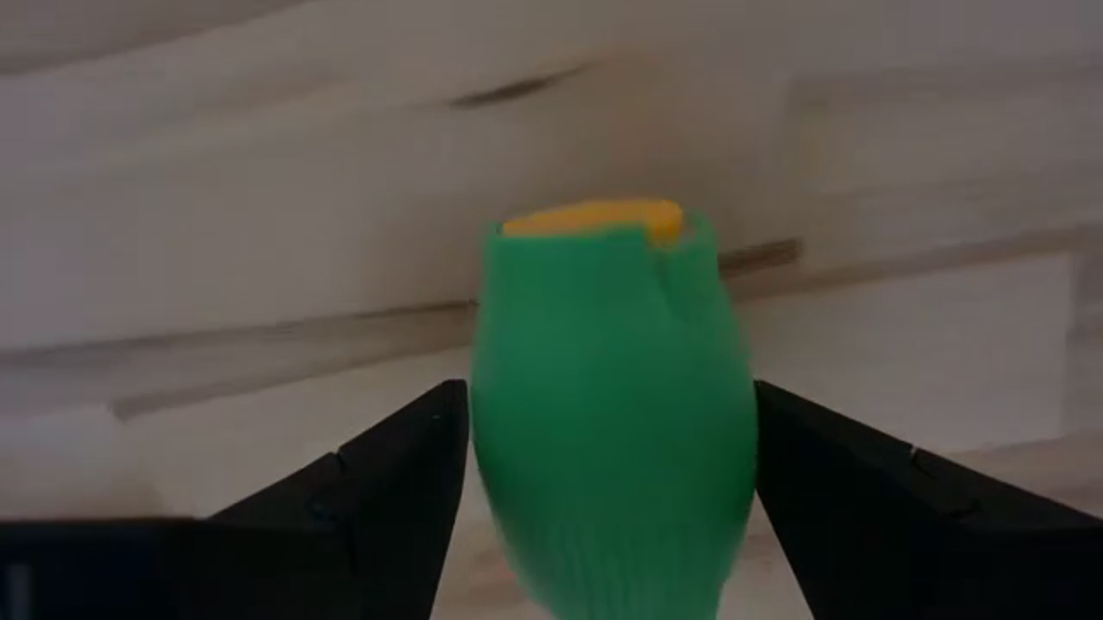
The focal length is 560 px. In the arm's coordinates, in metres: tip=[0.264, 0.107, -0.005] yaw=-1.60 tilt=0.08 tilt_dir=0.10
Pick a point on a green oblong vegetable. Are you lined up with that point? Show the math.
Green oblong vegetable: at (612, 414)
Where the gripper would land: (607, 412)
Offset right in the image ≈ -0.001 m
Offset up in the image ≈ 0.012 m
Image right, in the arm's axes = (cos(yaw), sin(yaw)) = (cos(-1.60), sin(-1.60)) = (-0.029, -1.000)
Image up, in the arm's axes = (-sin(yaw), cos(yaw)) = (1.000, -0.029)
Move = offset right · image right + offset up · image up = -0.001 · (-0.029, -1.000) + 0.012 · (1.000, -0.029) = (0.012, 0.001) m
Goal = tip + move = (0.264, 0.107) + (0.012, 0.001) = (0.276, 0.108) m
Length of the move = √(0.012² + 0.001²) = 0.012 m
Lined up (within 0.02 m)? 0.012 < 0.02, so yes
